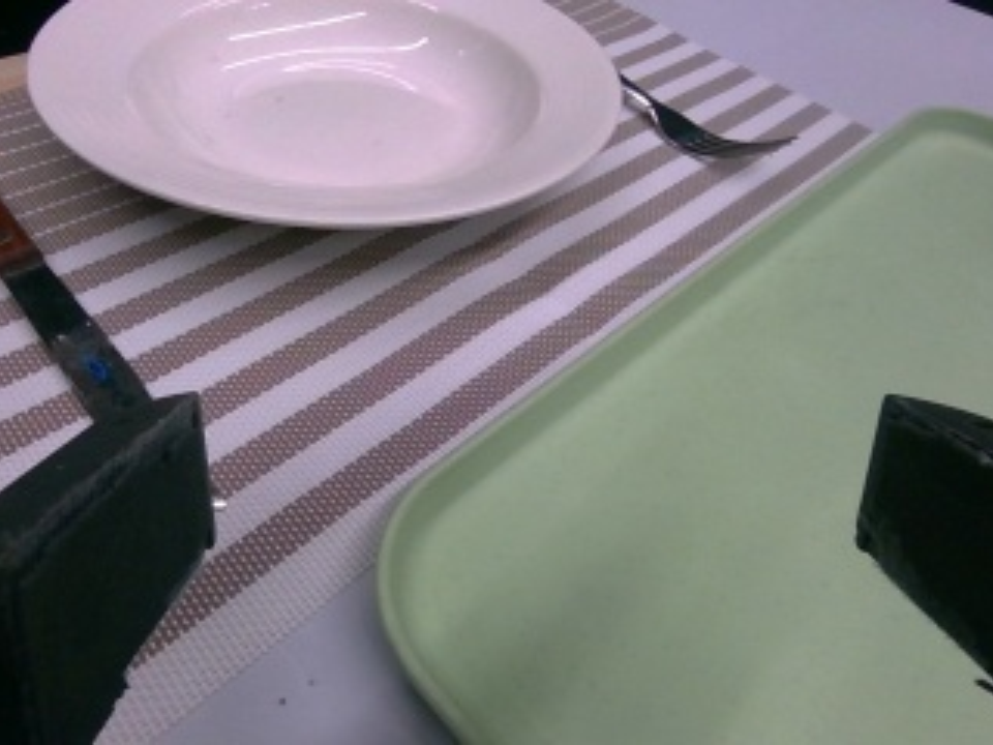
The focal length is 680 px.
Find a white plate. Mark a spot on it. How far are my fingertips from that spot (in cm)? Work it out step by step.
Where the fingertips would meet: at (532, 417), depth ≈ 11.4 cm
White plate: at (293, 113), depth ≈ 26.9 cm
Ahead = object depth − fingertip depth = 26.9 − 11.4 = 15.5 cm
Right of the fingertips ≈ -8.3 cm
Down from the fingertips ≈ -11.2 cm
Distance = √(ahead² + right² + down²) = √(15.5² + (-8.3)² + (-11.2)²) = 20.8 cm
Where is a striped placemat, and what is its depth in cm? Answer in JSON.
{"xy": [358, 343], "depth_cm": 20.5}
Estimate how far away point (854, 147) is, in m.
0.32
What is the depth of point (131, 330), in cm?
19.8
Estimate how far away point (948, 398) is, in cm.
21.5
